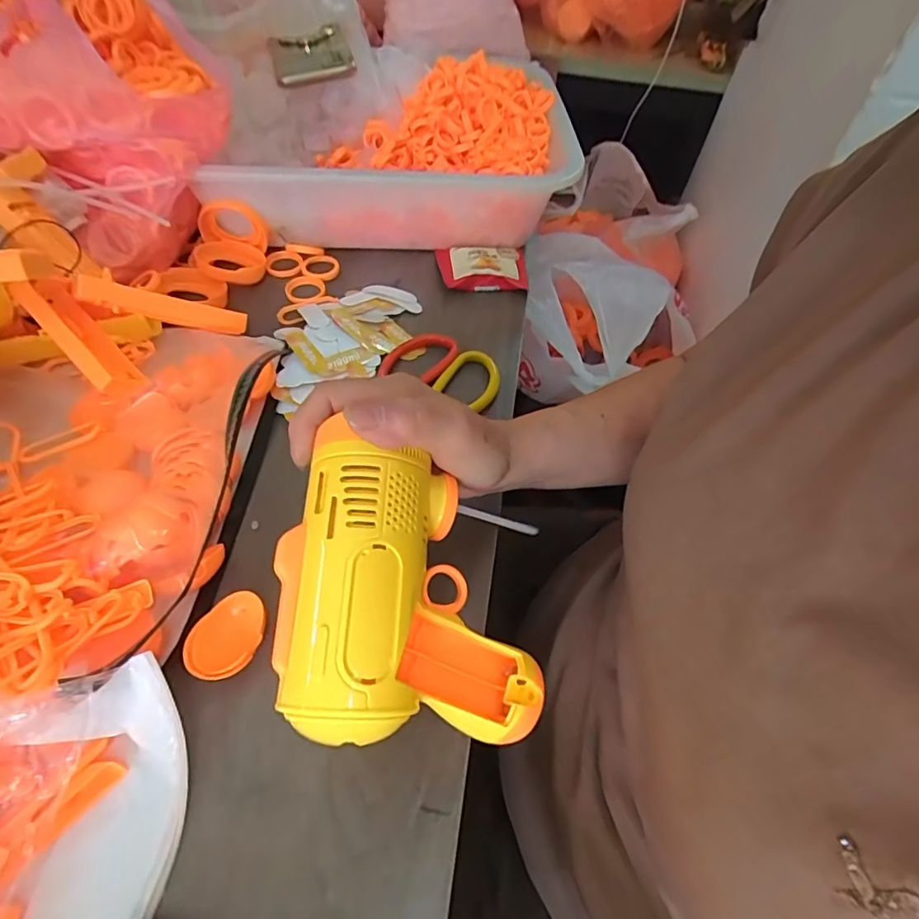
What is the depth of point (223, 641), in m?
0.27
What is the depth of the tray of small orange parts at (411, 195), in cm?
51.3
